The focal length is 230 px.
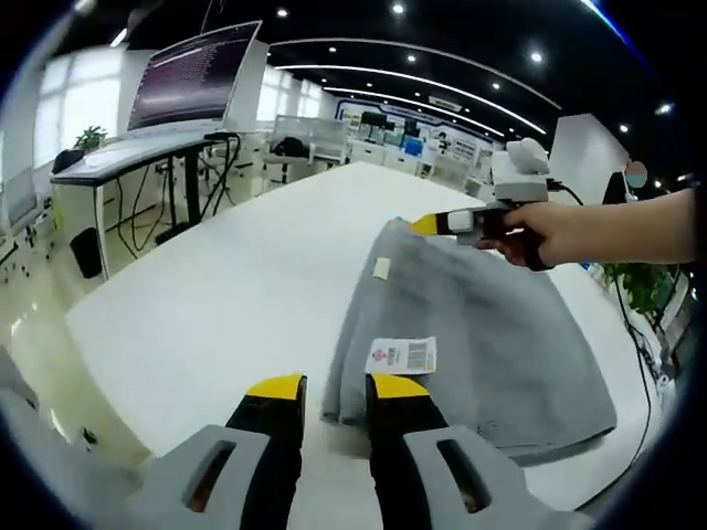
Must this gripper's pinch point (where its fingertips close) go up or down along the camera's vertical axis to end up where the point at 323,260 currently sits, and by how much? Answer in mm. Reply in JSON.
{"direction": "up", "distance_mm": 60}

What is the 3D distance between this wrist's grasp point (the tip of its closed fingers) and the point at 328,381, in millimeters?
34

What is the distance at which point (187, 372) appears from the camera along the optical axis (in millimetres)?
121

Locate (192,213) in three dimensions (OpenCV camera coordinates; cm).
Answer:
(-40.2, -14.3, 50.6)

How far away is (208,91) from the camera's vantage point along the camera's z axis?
0.279 m

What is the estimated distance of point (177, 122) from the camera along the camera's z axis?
299 millimetres

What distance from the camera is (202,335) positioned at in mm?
150

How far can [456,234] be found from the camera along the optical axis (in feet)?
0.880

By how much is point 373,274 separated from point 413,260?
0.257 ft

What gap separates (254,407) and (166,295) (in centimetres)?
16.6

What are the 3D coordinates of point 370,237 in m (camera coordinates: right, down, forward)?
(0.035, -0.044, 0.339)

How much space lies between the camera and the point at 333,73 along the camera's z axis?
4447mm

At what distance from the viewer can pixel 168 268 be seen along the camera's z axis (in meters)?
0.199

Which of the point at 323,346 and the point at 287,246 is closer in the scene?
the point at 323,346

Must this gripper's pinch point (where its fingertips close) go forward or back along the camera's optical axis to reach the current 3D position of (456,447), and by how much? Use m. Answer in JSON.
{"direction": "back", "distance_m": 0.075}

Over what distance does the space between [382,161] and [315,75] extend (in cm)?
454.4

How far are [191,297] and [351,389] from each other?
158 mm

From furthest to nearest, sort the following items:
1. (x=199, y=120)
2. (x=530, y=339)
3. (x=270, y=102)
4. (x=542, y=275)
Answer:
1. (x=270, y=102)
2. (x=542, y=275)
3. (x=199, y=120)
4. (x=530, y=339)

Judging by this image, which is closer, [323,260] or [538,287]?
[323,260]

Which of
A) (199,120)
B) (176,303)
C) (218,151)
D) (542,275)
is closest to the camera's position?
(176,303)

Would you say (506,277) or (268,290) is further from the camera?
(506,277)

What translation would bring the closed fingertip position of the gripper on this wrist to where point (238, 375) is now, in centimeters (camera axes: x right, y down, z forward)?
(-6.9, 2.1, 0.8)

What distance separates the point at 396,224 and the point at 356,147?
2577 mm

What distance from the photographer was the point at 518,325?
225 millimetres

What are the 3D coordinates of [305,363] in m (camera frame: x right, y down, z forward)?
(-0.029, 0.067, 0.153)

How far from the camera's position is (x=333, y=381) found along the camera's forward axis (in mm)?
145

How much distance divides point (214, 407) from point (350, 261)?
21.1 cm
